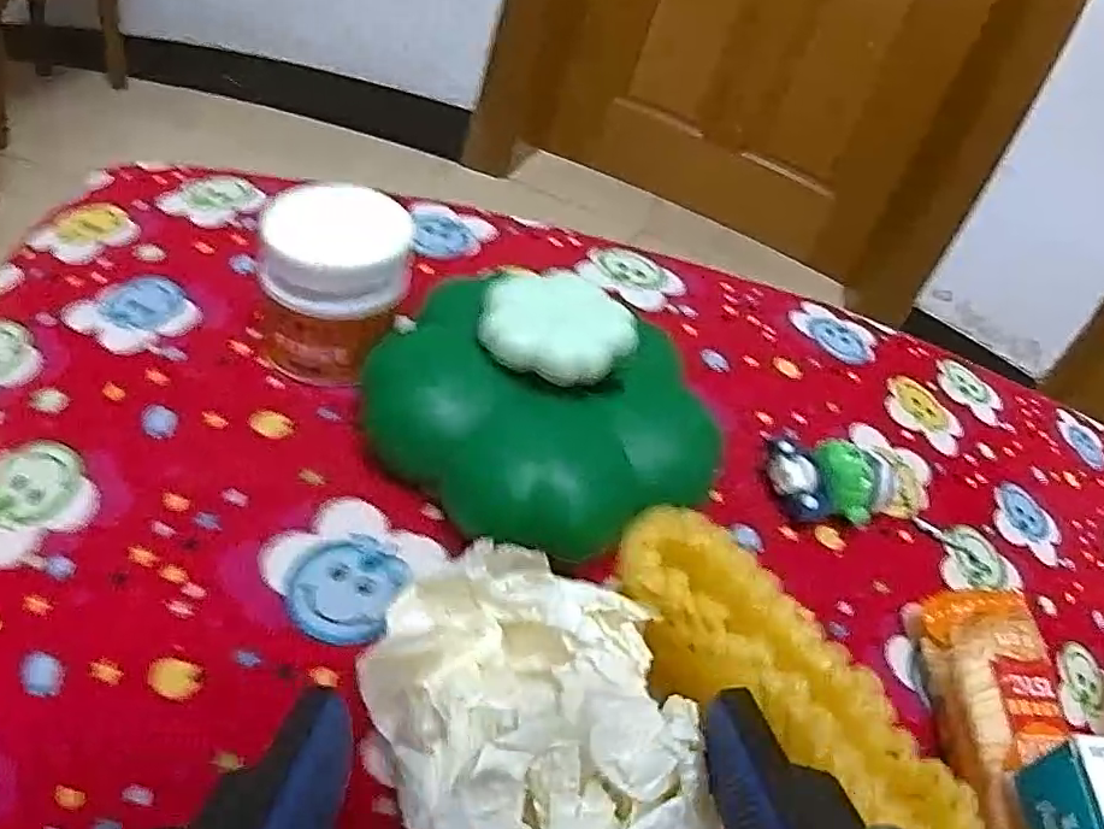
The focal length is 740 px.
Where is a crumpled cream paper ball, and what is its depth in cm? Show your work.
Location: (541, 740)
Endpoints: (391, 778), (658, 700)
Size in pixels = √((658 − 391)² + (778 − 700)²) = 278 px
Real size ≈ 4.1 cm
Depth = focal length × real size ÷ size in pixels = 740 × 4.1 ÷ 278 = 10.9 cm
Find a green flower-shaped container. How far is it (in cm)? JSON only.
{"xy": [547, 427], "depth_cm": 17.0}
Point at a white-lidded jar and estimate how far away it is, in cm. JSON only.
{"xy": [336, 282], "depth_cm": 17.1}
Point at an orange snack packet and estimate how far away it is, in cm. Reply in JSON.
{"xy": [992, 692], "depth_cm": 15.9}
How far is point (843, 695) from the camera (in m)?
0.11
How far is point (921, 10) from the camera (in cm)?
106.4
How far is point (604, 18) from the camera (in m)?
1.31
